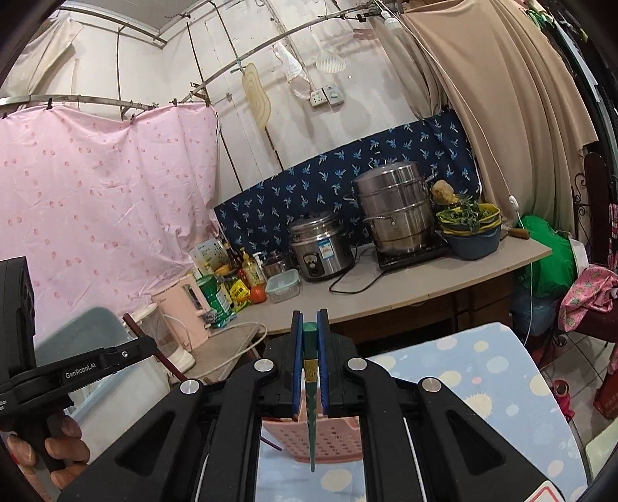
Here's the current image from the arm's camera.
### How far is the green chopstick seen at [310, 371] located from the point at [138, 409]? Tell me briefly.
Just about 541 mm.

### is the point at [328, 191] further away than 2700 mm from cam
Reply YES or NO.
NO

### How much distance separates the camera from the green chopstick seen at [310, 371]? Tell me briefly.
110 mm.

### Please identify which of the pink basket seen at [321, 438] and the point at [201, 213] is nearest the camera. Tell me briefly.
Looks like the pink basket seen at [321, 438].

